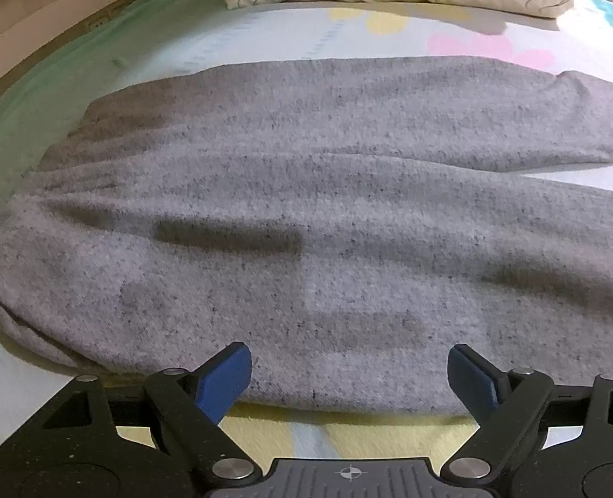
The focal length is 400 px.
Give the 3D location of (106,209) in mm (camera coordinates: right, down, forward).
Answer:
(-148, -30, 271)

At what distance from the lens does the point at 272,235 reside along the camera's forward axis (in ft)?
0.827

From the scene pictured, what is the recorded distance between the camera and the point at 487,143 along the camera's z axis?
0.978 ft

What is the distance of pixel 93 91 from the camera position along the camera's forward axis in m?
0.466

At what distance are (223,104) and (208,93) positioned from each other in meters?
0.031

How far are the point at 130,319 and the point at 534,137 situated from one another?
340 mm

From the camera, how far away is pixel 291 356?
21.0cm

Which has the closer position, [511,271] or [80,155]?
[511,271]

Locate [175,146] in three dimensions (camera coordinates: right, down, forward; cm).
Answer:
(-11.5, -8.9, 32.9)

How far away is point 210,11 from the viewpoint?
630 mm

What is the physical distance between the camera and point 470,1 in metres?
0.518

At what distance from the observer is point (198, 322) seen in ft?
0.724

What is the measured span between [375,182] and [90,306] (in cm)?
20.1

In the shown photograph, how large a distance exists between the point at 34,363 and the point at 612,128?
0.531 meters

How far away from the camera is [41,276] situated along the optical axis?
0.237 meters

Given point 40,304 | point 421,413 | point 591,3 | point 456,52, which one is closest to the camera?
point 421,413

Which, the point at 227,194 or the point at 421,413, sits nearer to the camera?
the point at 421,413

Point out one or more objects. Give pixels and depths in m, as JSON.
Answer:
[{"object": "grey sweatpants", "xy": [300, 233], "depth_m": 0.250}]
